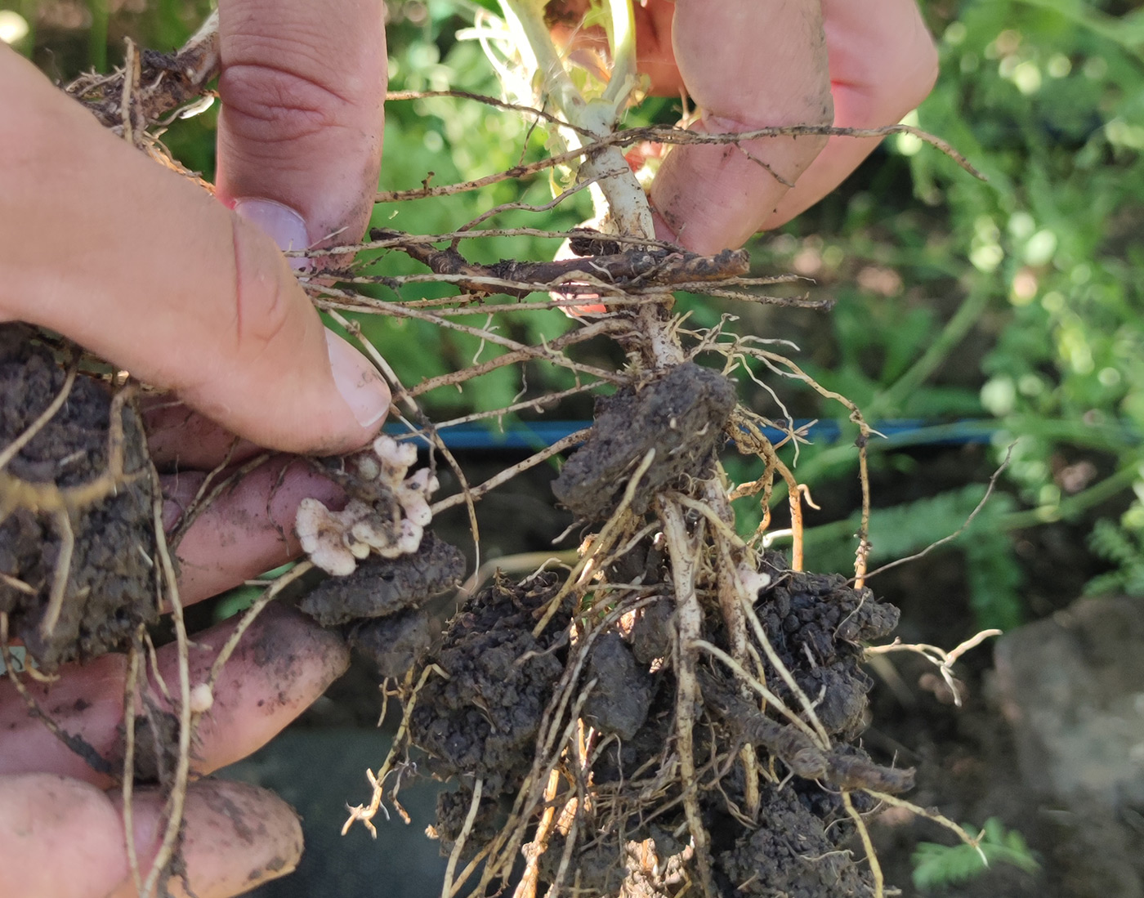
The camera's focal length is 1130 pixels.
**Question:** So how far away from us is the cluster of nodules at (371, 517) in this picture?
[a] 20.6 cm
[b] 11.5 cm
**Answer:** b

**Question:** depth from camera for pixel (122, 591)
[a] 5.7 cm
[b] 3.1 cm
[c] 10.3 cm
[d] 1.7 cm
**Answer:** c

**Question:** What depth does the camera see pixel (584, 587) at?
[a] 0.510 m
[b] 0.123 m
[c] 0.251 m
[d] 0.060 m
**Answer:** b

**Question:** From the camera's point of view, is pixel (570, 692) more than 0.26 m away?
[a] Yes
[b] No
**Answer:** b

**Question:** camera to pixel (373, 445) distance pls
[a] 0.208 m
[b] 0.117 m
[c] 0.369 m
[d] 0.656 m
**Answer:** b

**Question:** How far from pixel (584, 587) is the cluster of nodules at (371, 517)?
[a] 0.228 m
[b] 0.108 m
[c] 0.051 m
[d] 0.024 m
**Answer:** d

